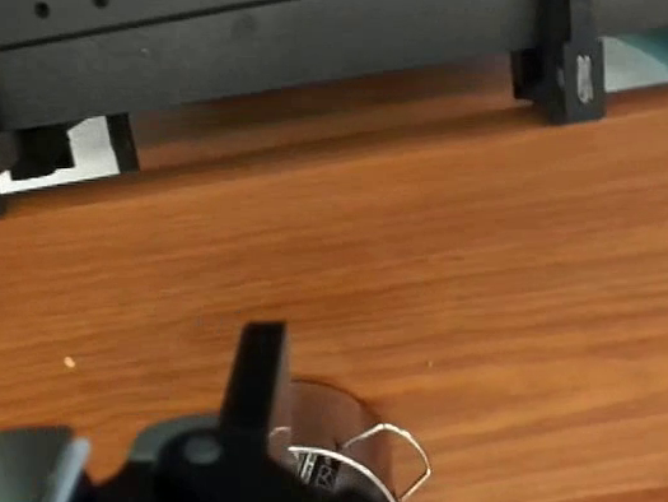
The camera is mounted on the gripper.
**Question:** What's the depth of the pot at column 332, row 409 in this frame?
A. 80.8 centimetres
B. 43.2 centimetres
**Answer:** B.

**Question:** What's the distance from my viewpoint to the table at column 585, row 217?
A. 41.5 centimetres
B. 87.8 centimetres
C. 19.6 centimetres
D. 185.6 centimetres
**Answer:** A.

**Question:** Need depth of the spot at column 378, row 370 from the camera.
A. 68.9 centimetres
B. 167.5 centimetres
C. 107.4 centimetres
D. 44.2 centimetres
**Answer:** D.

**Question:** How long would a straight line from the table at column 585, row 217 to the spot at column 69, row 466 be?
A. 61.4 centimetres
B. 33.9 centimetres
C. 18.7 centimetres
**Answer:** B.

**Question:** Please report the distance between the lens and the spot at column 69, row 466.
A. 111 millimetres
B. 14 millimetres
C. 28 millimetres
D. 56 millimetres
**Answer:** A.

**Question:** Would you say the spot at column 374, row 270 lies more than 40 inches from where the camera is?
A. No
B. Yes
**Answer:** A.

